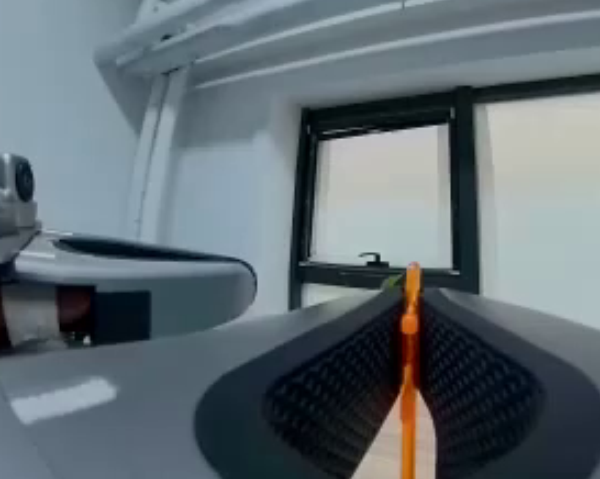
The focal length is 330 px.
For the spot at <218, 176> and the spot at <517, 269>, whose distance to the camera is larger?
the spot at <218, 176>
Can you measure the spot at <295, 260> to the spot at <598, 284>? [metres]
1.46 meters
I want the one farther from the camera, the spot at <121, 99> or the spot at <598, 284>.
the spot at <121, 99>
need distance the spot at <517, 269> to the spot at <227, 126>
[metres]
1.68 meters
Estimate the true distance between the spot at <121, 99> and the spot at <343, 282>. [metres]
1.83 meters
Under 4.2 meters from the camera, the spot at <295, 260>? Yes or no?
yes
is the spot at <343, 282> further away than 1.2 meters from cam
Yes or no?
yes
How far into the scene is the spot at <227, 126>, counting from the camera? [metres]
1.89 meters
